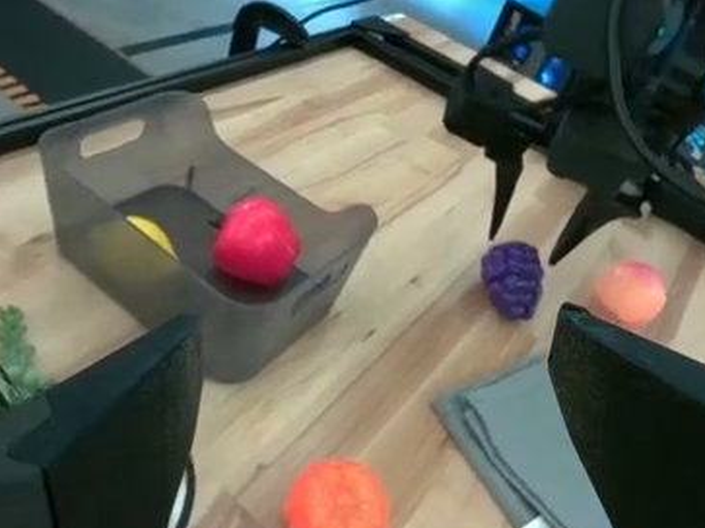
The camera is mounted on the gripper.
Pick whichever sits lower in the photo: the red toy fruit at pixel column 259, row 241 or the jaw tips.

the jaw tips

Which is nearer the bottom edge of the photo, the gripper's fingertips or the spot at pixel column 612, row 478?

the spot at pixel column 612, row 478

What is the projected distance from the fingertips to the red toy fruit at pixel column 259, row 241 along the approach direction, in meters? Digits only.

0.30

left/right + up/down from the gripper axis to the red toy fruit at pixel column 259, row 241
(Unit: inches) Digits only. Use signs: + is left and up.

2, -4

